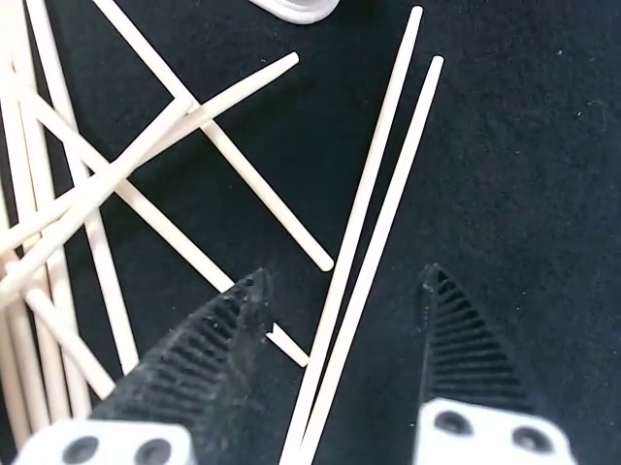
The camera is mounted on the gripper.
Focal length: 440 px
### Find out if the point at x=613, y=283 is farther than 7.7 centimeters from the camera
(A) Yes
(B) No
A

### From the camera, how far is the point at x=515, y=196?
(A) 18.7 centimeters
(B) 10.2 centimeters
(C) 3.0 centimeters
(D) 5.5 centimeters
A

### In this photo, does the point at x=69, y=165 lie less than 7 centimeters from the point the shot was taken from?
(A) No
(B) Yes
A

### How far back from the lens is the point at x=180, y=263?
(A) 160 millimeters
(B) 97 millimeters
A

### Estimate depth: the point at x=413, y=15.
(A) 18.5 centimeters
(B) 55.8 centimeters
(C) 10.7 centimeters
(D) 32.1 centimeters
A

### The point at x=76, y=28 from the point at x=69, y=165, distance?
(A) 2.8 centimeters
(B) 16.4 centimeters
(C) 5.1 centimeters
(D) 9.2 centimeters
C

